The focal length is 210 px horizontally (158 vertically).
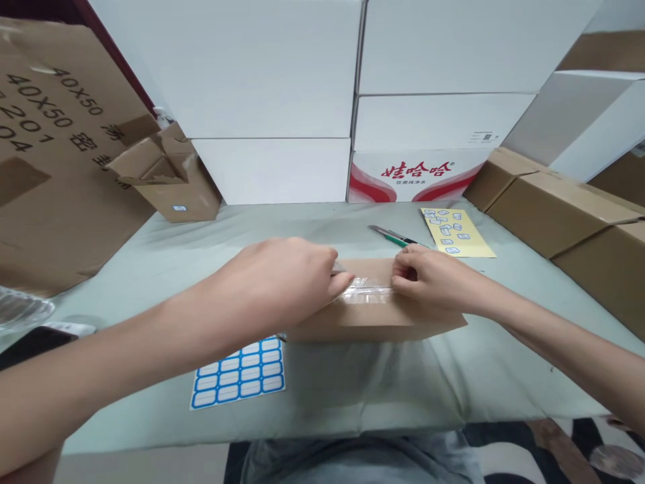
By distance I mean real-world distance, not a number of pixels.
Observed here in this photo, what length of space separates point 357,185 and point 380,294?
433mm

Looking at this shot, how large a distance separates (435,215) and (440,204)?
82mm

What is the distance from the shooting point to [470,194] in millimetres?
604

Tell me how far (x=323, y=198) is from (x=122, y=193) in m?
0.488

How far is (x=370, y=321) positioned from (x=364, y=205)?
468mm

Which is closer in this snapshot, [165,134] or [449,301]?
[449,301]

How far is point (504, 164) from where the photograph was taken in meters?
0.495

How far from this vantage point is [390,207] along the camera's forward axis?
0.607 m

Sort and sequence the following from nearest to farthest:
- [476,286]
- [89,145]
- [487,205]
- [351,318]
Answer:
[476,286] → [351,318] → [89,145] → [487,205]

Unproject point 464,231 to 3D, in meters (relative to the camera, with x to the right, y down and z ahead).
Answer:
(0.359, -0.033, 0.521)

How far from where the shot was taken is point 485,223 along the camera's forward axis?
0.542 meters

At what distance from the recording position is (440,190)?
1.963 feet

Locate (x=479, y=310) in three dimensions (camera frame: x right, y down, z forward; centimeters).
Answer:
(13.0, 7.5, 17.1)

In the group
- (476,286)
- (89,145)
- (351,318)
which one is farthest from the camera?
(89,145)

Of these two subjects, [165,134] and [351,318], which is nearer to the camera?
[351,318]

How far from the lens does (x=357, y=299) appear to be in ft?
0.786

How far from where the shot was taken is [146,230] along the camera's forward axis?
0.558 meters

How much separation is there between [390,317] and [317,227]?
0.359 meters

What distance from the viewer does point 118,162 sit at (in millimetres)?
440

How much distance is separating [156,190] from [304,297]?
0.539m

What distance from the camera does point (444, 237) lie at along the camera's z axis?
504 millimetres

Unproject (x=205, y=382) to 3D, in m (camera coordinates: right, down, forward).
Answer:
(-0.163, 0.259, 0.302)

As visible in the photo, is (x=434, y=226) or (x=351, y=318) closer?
(x=351, y=318)
